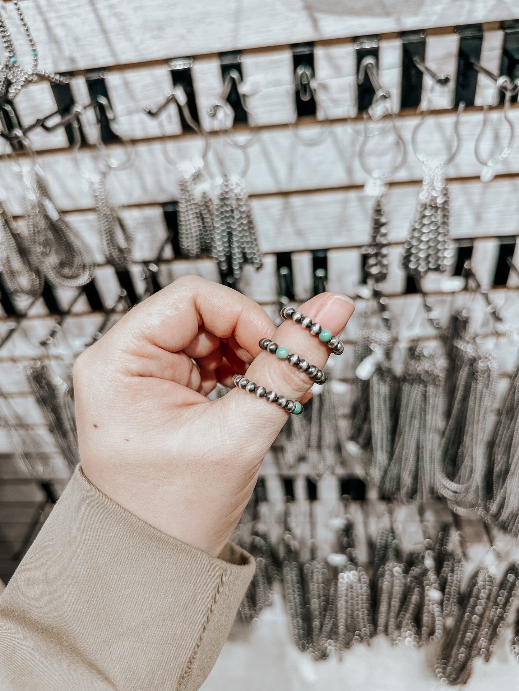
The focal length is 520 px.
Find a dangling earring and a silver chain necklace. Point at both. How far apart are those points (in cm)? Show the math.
Dangling earring: pixel (194, 209), depth ~ 50.6 cm
Silver chain necklace: pixel (54, 237), depth ~ 55.0 cm
Difference across the image ~ 15.6 cm
Depth difference = 55.0 - 50.6 = 4.4 cm
Straight-line distance = sqrt(difference across the image**2 + depth difference**2) = sqrt(15.6**2 + 4.4**2) = 16.2 cm
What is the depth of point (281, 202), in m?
0.54
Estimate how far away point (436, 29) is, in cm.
44.3
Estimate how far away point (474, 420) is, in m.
0.58
